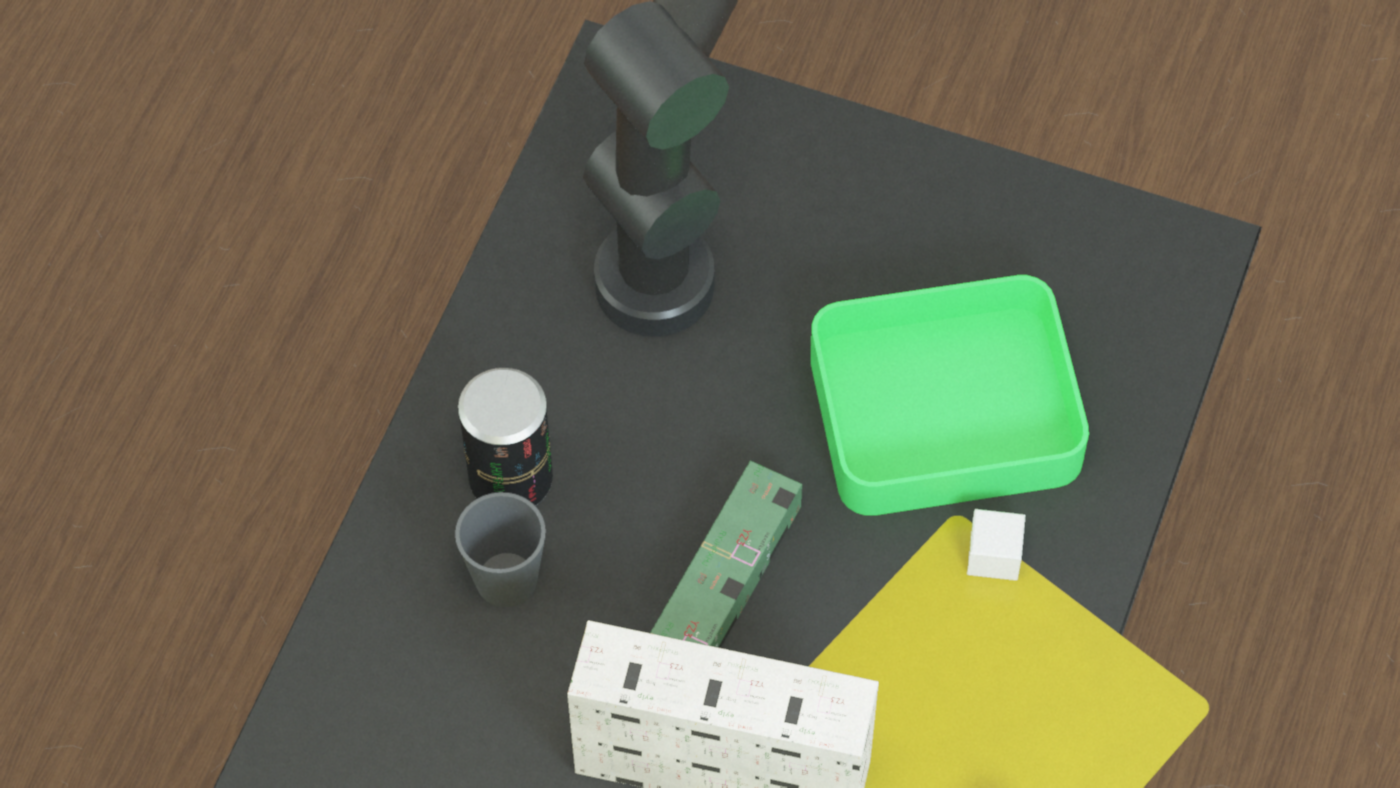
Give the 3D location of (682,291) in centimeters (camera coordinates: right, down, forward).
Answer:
(-1.4, -8.2, 257.9)

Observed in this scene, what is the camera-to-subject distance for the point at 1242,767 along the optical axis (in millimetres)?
3180

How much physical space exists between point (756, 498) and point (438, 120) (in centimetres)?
119.3

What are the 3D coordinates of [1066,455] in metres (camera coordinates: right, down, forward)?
(0.283, 0.047, 2.490)

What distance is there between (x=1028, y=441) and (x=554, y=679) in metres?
0.422

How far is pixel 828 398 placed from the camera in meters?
2.515

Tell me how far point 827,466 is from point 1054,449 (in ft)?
0.590

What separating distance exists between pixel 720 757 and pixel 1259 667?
3.484ft

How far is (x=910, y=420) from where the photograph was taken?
2557 mm

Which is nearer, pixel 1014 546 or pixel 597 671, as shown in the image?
pixel 597 671

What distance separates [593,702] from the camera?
228.9cm

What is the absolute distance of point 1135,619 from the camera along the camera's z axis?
326.0cm

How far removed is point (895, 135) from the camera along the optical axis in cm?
269.4

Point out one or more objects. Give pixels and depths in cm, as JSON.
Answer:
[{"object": "cup", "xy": [502, 546], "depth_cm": 249.2}]

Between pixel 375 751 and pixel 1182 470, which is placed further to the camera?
pixel 1182 470

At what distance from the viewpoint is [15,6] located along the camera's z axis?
364.2 centimetres

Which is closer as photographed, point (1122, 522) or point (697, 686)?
point (697, 686)

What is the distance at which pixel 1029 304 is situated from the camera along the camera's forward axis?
8.523 feet
